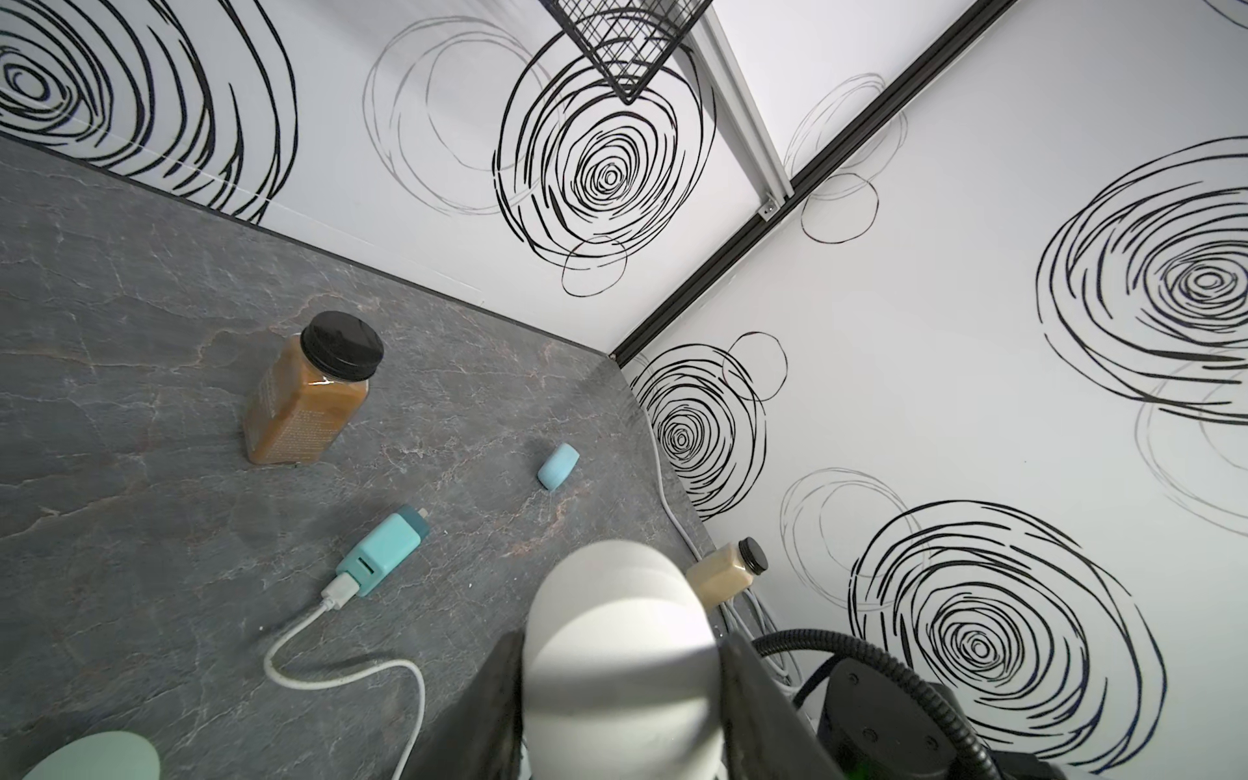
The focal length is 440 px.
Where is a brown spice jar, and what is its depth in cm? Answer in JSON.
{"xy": [314, 388], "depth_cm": 25.9}
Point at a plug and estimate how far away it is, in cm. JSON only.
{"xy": [396, 537], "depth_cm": 28.5}
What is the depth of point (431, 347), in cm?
48.9
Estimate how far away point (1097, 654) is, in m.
0.516
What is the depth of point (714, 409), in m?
0.820
